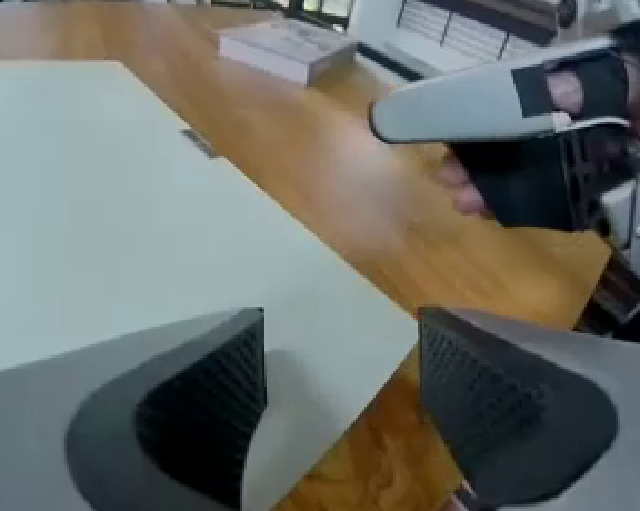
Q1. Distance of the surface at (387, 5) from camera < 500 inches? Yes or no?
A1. Yes

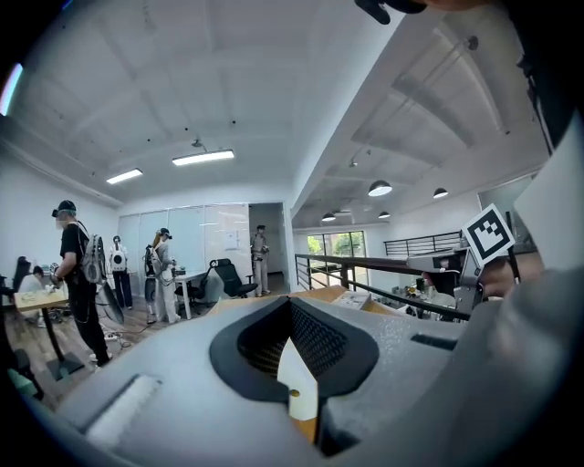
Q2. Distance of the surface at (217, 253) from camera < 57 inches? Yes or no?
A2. No

